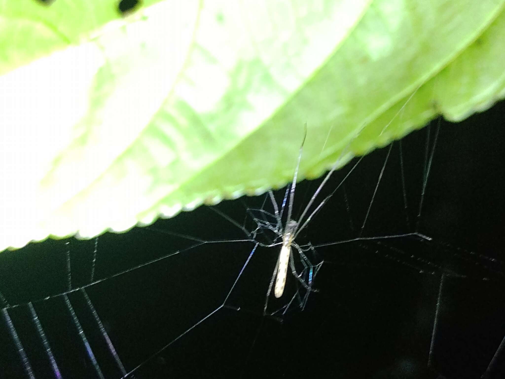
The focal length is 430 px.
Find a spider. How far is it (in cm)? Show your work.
Position in the image: (292, 233)
Edge pixels: (265, 310), (306, 125)
Apparent size = √((306 − 265)² + (310 − 125)²) = 189 px
True size ≈ 2.6 cm
Distance = focal length × true size ÷ apparent size = 430 × 2.6 ÷ 189 = 5.9 cm
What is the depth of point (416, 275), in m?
0.053
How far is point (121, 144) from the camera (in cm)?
2.9
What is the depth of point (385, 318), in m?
0.053
